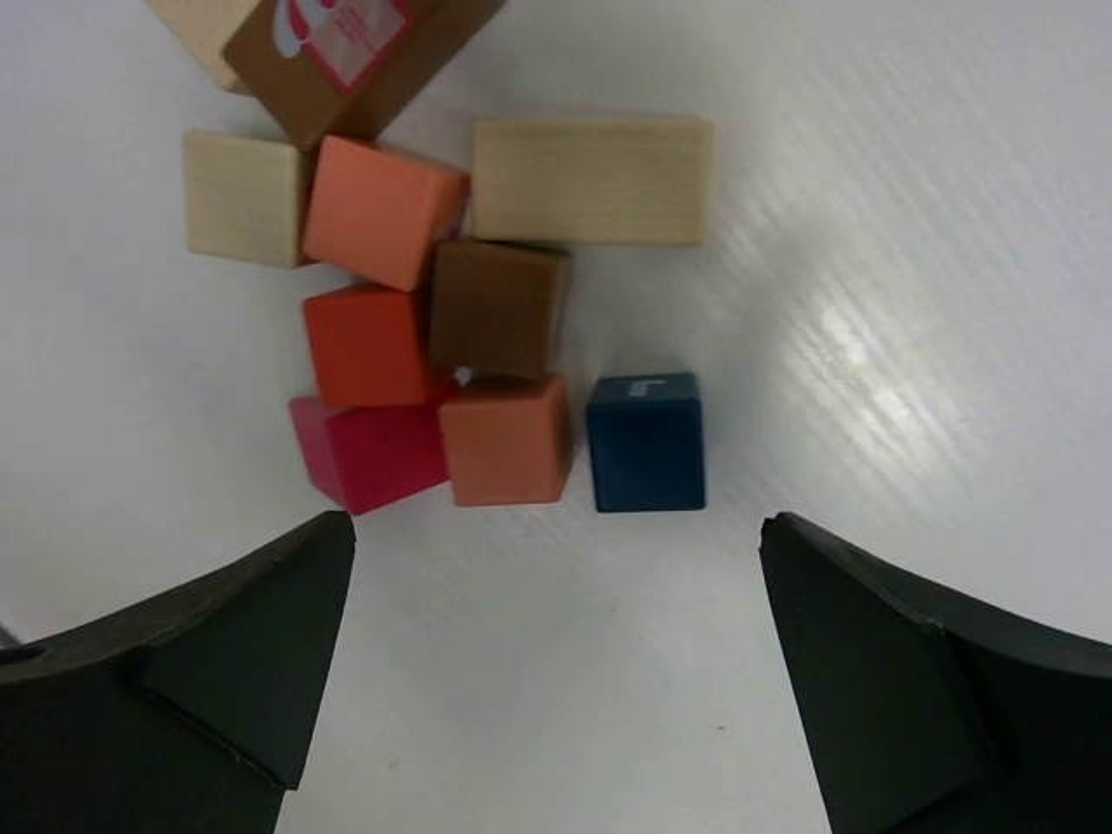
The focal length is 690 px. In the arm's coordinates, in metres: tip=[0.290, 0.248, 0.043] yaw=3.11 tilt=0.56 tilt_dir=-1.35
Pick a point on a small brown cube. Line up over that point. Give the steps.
Small brown cube: at (496, 294)
Going straight down, the gripper lands at: (585, 443)
Offset right in the image ≈ -0.019 m
Offset up in the image ≈ 0.045 m
Image right, in the arm's axes = (cos(yaw), sin(yaw)) = (cos(3.11), sin(3.11)) = (-1.000, 0.032)
Image up, in the arm's axes = (-sin(yaw), cos(yaw)) = (-0.032, -1.000)
Move = offset right * image right + offset up * image up = -0.019 * (-1.000, 0.032) + 0.045 * (-0.032, -1.000) = (0.018, -0.046) m
Target = tip + move = (0.290, 0.248) + (0.018, -0.046) = (0.308, 0.202) m
Length of the move = sqrt(0.018^2 + (-0.046)^2) = 0.049 m
Lined up already (within 0.02 m)? 0.049 >= 0.02, so no
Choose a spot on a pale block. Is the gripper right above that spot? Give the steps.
Pale block: at (574, 181)
Going straight down, the gripper lands at: (585, 443)
Offset right in the image ≈ -0.002 m
Offset up in the image ≈ 0.072 m
Image right, in the arm's axes = (cos(yaw), sin(yaw)) = (cos(3.11), sin(3.11)) = (-1.000, 0.032)
Image up, in the arm's axes = (-sin(yaw), cos(yaw)) = (-0.032, -1.000)
Move = offset right * image right + offset up * image up = -0.002 * (-1.000, 0.032) + 0.072 * (-0.032, -1.000) = (0.000, -0.072) m
Target = tip + move = (0.290, 0.248) + (0.000, -0.072) = (0.290, 0.176) m
Length of the move = sqrt(0.000^2 + (-0.072)^2) = 0.072 m
Lined up (within 0.02 m)? 0.072 >= 0.02, so no
